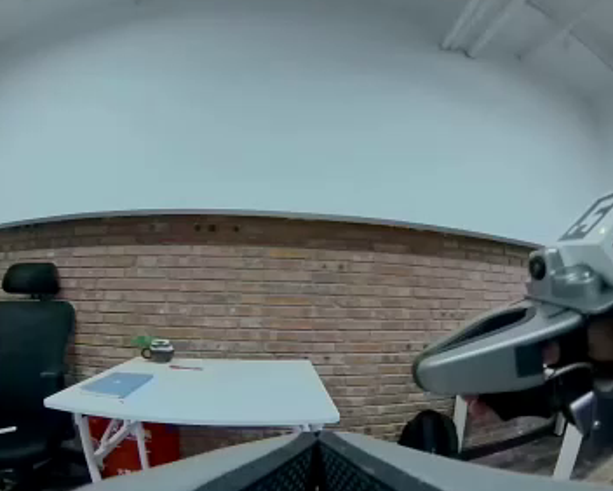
Question: Depth estimate for the desk at [204, 387], please. Use metres. Number only.
Answer: 0.71

Question: Estimate the distance that separates the spot at pixel [119, 204] and the desk at [204, 387]. Use metres. Number only.
Answer: 0.99

Question: Depth to the spot at pixel [483, 218], please. Use metres. Number only.
Answer: 1.34

Question: What distance separates the spot at pixel [256, 242] from the camera, in metres? Number only.
Answer: 1.33

Question: Compute the depth of the spot at pixel [352, 406] in camera coordinates. Use metres. Number only.
Answer: 1.19

Question: What's the distance to the spot at pixel [404, 434] from the camera position, in metres? Number only.
Answer: 1.14

Question: From where this photo was taken, how far away is the spot at pixel [119, 204], in metres? Number only.
Answer: 1.17

Question: How far is it from the spot at pixel [244, 274] over to the spot at pixel [350, 366], in metres? Number only.
Answer: 0.72

